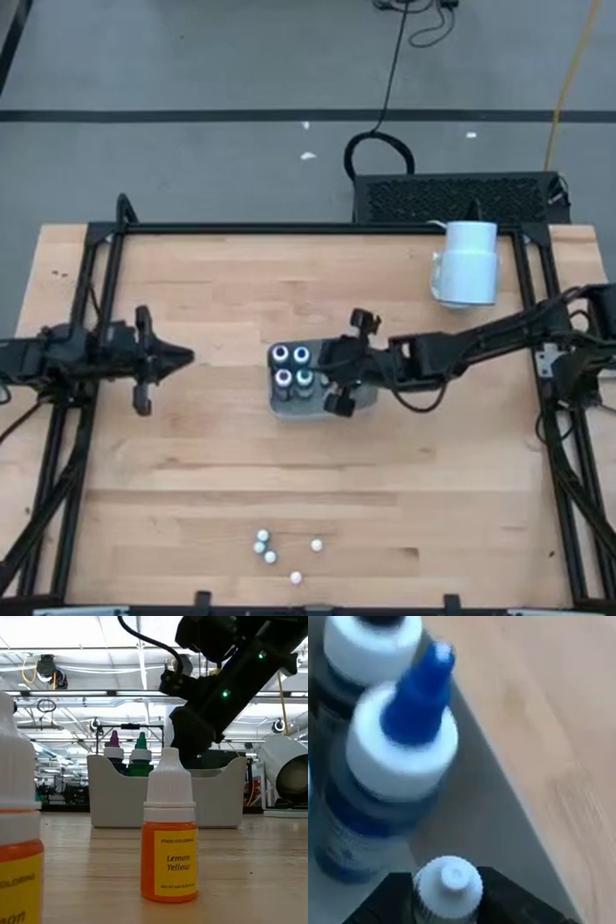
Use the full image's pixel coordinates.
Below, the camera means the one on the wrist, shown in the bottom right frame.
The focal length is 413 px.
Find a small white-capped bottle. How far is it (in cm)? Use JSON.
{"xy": [444, 895], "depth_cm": 8.5}
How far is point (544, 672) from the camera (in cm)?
28.2
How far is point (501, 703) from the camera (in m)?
0.258
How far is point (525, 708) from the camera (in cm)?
26.2
